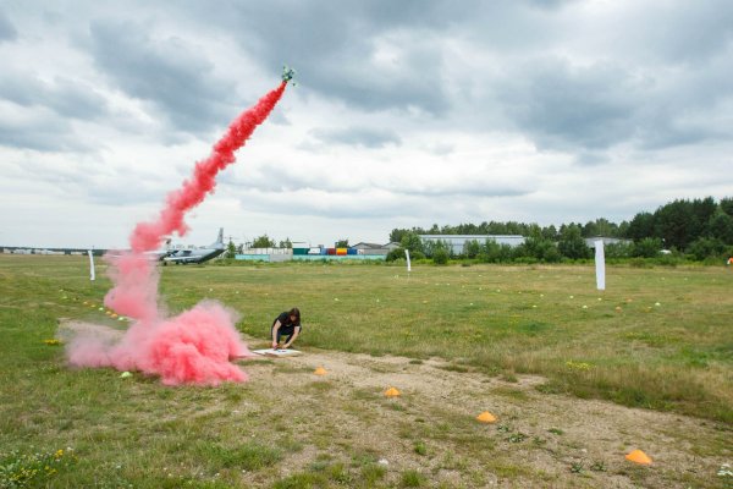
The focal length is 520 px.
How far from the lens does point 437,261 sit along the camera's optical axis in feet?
244

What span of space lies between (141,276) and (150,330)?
1.80m

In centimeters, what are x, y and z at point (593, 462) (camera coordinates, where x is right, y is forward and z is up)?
(285, 661, -275)

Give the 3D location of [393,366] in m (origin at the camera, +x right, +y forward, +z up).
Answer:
(0.64, 12.20, -2.83)

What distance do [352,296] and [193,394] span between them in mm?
18561

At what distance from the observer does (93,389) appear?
31.7 ft

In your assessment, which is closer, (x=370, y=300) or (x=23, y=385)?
(x=23, y=385)

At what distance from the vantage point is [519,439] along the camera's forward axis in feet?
24.2

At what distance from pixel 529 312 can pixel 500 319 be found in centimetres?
283

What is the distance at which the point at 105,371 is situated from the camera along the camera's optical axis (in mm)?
11102

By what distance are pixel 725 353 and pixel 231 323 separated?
12826 mm

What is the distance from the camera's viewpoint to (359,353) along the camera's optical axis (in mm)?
13656

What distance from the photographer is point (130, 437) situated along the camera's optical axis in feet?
23.8

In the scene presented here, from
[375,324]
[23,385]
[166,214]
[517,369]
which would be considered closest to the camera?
[23,385]

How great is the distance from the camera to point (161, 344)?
11.3 metres

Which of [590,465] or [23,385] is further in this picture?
[23,385]

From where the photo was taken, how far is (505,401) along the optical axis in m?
9.35

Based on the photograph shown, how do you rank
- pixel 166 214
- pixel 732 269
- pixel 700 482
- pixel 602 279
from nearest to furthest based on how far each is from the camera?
1. pixel 700 482
2. pixel 166 214
3. pixel 602 279
4. pixel 732 269

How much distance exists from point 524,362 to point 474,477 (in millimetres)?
6301

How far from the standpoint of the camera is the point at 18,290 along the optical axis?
27.5 meters

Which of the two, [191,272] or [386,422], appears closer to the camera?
[386,422]

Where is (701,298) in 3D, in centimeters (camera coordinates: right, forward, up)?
(1659, 2595, -269)

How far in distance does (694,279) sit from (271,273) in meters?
36.6
